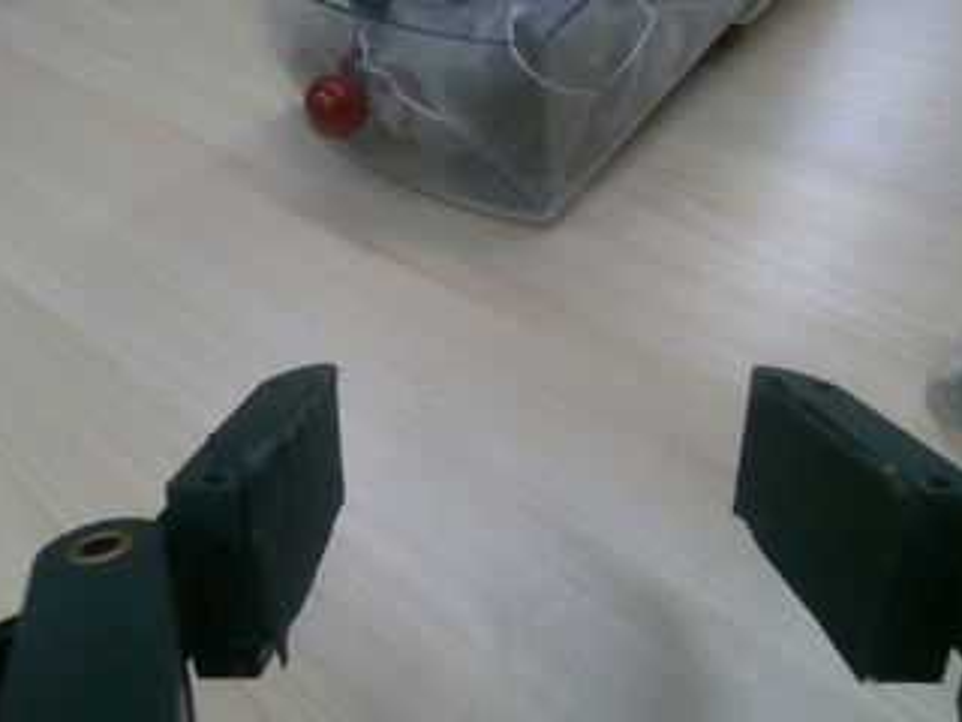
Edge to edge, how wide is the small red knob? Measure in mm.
approx. 17 mm

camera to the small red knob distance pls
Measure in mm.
approx. 178 mm

